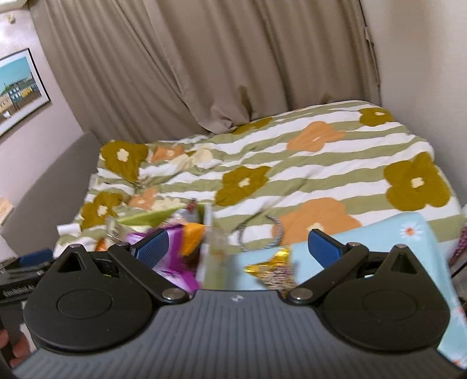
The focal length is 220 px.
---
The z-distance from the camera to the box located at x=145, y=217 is 0.426 m.
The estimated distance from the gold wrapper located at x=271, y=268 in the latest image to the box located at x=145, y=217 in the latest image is 0.275 m.
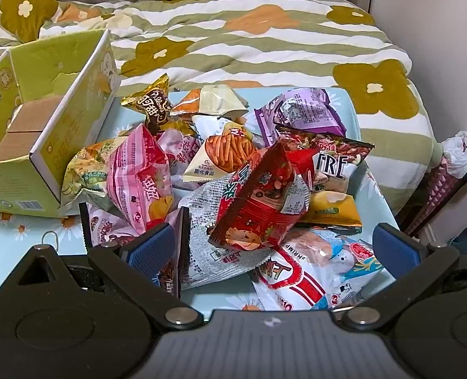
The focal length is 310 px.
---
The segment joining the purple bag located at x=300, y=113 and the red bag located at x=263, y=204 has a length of 0.179 m.
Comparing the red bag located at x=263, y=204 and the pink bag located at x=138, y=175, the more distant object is the pink bag.
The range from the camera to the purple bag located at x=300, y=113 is 0.370 m.
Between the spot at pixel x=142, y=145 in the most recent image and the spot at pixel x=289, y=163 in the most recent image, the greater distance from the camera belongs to the spot at pixel x=142, y=145 in the most recent image.
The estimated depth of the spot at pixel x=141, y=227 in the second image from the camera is 0.280 m.
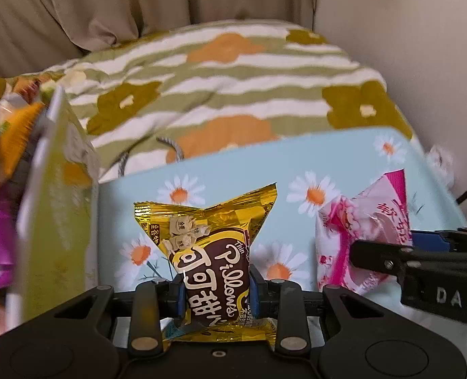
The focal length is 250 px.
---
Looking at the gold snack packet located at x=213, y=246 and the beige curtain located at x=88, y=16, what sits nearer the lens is the gold snack packet.
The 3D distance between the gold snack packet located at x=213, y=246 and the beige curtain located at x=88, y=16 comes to 1.245 m.
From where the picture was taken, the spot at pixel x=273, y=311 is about 0.098 m away.
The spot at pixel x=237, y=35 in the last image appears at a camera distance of 0.829 m.
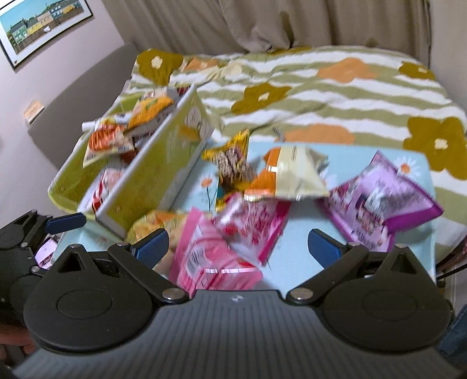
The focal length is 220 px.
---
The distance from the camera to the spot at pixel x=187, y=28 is 1.222 m.
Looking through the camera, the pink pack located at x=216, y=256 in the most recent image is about 0.209 m away.
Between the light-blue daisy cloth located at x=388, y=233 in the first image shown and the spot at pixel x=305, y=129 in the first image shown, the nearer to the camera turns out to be the light-blue daisy cloth located at x=388, y=233 in the first image shown.
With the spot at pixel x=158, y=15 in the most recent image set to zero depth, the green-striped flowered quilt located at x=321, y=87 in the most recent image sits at -0.419 m.
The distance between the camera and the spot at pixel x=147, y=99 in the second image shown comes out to 0.414 m.
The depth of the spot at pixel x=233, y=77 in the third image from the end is 0.828 m.
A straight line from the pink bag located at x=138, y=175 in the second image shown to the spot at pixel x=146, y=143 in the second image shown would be 0.031 m long.
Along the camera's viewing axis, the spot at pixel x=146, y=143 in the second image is 0.277 m out.
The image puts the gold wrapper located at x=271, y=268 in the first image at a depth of 0.313 m.
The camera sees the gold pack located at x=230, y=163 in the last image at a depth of 0.304 m.
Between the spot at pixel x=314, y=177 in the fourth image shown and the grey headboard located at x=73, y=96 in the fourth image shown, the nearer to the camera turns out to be the spot at pixel x=314, y=177 in the fourth image shown.
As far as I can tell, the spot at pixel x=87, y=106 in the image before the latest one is 0.665 m from the camera.
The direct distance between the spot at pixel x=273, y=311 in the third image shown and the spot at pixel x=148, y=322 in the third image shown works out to 0.055 m.
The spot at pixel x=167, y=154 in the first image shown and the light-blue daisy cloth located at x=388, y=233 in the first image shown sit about 1.142 m from each other.
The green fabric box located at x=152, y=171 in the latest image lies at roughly 0.301 m from the camera.
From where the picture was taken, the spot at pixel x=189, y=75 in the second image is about 0.831 m away.
